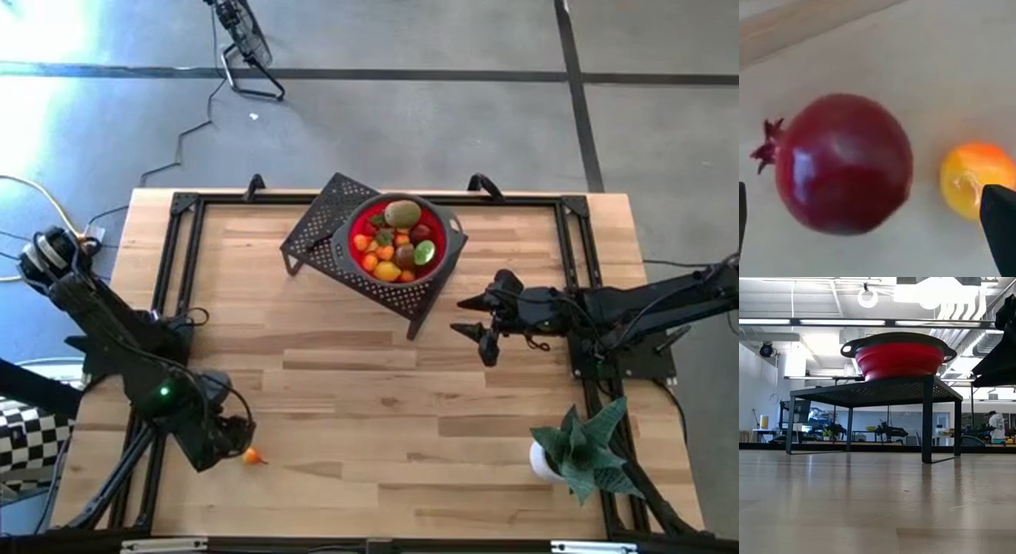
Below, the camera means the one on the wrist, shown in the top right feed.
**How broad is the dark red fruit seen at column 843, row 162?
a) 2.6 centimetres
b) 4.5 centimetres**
b

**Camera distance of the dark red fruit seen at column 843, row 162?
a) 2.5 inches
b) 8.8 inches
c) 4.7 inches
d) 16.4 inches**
c

